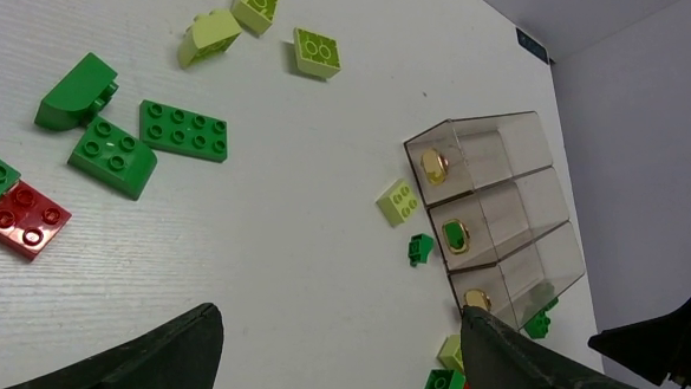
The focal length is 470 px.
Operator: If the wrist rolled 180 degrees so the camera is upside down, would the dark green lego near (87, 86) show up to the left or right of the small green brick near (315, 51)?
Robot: right
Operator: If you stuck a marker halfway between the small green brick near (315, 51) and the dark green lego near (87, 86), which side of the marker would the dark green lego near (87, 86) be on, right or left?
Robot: left
